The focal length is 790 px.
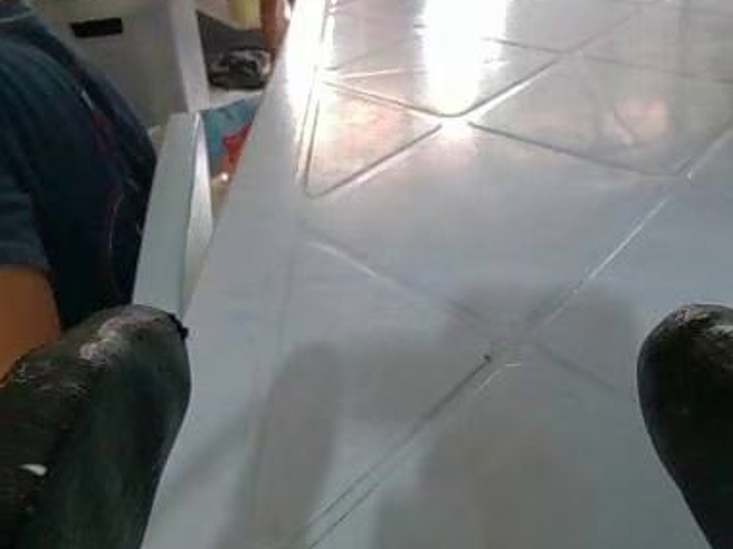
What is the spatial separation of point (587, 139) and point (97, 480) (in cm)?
27.6

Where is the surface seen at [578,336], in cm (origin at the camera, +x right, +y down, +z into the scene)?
(5.7, 1.7, 20.7)

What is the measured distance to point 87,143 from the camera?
0.569m

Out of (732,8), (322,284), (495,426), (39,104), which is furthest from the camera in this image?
(39,104)

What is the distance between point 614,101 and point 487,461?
0.740ft

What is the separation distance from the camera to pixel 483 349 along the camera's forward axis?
207 mm

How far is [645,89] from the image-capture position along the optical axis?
0.351 m

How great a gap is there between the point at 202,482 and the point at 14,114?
441 millimetres

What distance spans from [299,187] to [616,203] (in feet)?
0.405

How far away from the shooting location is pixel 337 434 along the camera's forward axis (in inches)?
7.28

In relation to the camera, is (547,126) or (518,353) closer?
(518,353)

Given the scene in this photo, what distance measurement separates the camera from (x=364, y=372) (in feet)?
0.670

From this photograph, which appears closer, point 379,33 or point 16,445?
point 16,445

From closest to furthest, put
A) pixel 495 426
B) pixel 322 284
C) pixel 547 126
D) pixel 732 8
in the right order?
pixel 495 426, pixel 322 284, pixel 547 126, pixel 732 8

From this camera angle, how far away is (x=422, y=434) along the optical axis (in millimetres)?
181

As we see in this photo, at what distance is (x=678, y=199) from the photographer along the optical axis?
0.262 metres

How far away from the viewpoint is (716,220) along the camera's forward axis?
247 mm

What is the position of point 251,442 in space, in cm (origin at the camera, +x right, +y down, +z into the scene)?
(-2.8, 4.0, 18.6)

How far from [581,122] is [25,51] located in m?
0.434

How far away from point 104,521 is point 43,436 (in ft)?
0.041

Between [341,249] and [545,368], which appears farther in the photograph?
[341,249]

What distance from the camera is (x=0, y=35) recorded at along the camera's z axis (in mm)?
588

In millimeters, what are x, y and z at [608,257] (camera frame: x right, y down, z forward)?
(74, -5, 237)
